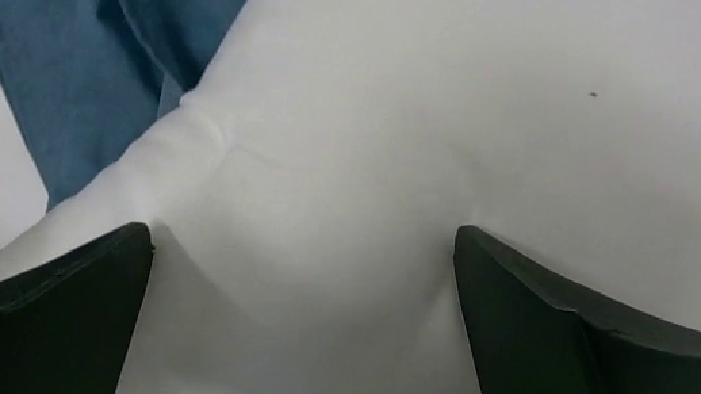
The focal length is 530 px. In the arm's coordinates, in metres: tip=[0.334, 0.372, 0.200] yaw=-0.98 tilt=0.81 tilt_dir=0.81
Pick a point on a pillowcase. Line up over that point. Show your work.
Pillowcase: at (52, 11)
Spot straight below the gripper: (299, 236)
Error right in the picture: about -0.219 m
Error up in the picture: about 0.105 m
Picture right, in the arm's axes = (cos(yaw), sin(yaw)) = (cos(-0.98), sin(-0.98)) = (0.557, -0.830)
Picture up, in the arm's axes = (-sin(yaw), cos(yaw)) = (0.830, 0.557)
Move = error right * picture right + error up * picture up = -0.219 * (0.557, -0.830) + 0.105 * (0.830, 0.557) = (-0.035, 0.240) m
New position = tip + move = (0.334, 0.372) + (-0.035, 0.240) = (0.299, 0.612) m
Length of the move = sqrt((-0.035)^2 + 0.240^2) = 0.243 m
Lined up before the move (within 0.02 m)? 0.243 >= 0.02, so no
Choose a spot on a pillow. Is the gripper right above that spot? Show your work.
Pillow: at (417, 76)
Spot straight below the gripper: (299, 236)
Error right in the picture: about 0.031 m
Error up in the picture: about 0.044 m
Picture right, in the arm's axes = (cos(yaw), sin(yaw)) = (cos(-0.98), sin(-0.98)) = (0.557, -0.830)
Picture up, in the arm's axes = (-sin(yaw), cos(yaw)) = (0.830, 0.557)
Move = error right * picture right + error up * picture up = 0.031 * (0.557, -0.830) + 0.044 * (0.830, 0.557) = (0.054, -0.001) m
New position = tip + move = (0.334, 0.372) + (0.054, -0.001) = (0.388, 0.371) m
Length of the move = sqrt(0.054^2 + (-0.001)^2) = 0.054 m
Lined up (within 0.02 m)? 0.054 >= 0.02, so no
